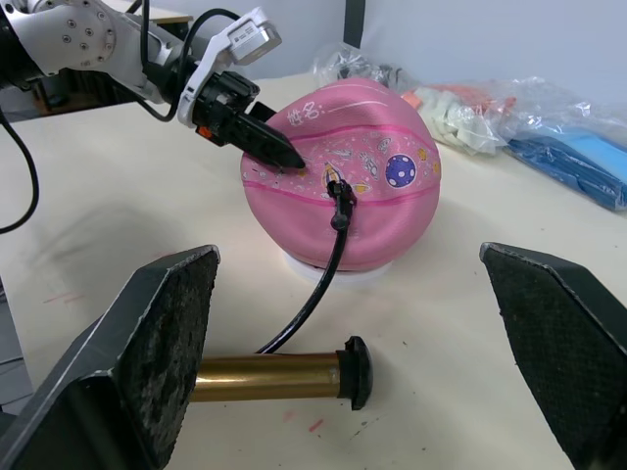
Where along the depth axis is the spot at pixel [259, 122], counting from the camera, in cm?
32.2 cm or so.

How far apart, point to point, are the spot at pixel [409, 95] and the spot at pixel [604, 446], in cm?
About 67.8 cm, straight-line.

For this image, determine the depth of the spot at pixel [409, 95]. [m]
That's 0.670 m.

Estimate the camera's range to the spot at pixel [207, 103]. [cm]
31.8 cm, roughly.

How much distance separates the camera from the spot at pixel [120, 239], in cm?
Roughly 40.2 cm from the viewpoint.

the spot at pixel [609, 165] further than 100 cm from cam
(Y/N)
N

